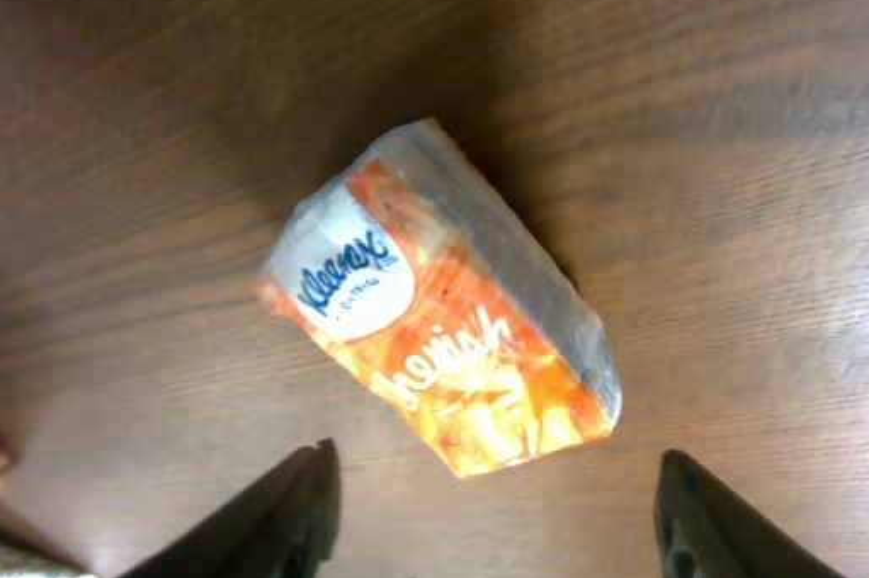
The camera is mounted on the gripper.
What is the maximum extent of the orange packet near <414, 279> (mm)? Digits only.
73
Measured side to side, is the orange packet near <414, 279> larger than 30 mm? Answer yes or no.
yes
What's the z-distance of the orange packet near <414, 279> from the camera (mm)? Digits only.
105
